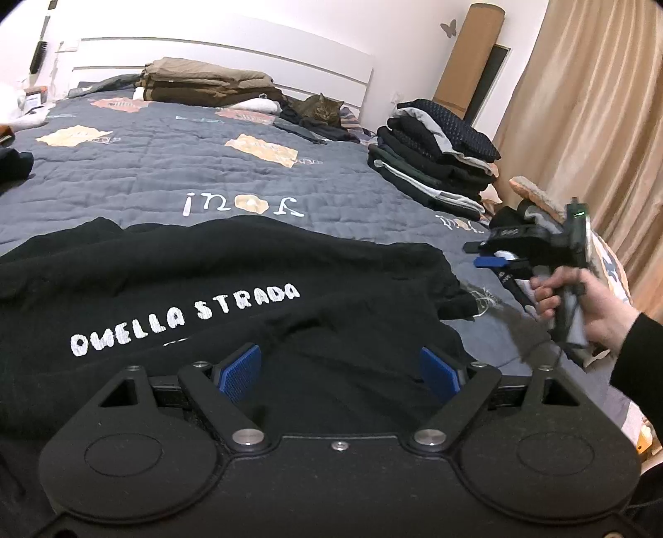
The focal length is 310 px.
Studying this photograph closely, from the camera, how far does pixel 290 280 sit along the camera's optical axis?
322mm

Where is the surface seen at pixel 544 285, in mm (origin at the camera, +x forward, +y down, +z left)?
(328, 15, -255)

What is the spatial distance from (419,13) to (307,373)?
229.8 cm

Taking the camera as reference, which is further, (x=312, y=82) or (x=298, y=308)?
(x=312, y=82)

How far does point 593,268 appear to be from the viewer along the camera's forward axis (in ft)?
1.261

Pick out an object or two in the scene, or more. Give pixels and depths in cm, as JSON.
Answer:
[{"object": "sweatshirt", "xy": [387, 286], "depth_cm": 37.2}, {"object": "bed", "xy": [166, 166], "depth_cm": 49.8}]

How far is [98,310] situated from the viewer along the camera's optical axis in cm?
20.2

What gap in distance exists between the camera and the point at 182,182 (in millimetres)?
464

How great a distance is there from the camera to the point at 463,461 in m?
0.051

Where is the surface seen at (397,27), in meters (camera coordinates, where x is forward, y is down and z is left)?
(1.517, -1.597, -0.370)

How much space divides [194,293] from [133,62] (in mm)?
1614

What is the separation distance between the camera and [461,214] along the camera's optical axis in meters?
0.860

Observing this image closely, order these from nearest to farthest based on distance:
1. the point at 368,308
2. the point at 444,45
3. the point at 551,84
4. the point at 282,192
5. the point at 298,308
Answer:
1. the point at 298,308
2. the point at 368,308
3. the point at 282,192
4. the point at 551,84
5. the point at 444,45

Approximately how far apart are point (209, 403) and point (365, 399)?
6.81 inches

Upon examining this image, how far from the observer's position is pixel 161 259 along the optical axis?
25.8 centimetres

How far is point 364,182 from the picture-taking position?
804mm

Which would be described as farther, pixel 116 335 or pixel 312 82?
pixel 312 82

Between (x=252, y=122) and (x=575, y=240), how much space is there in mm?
1125
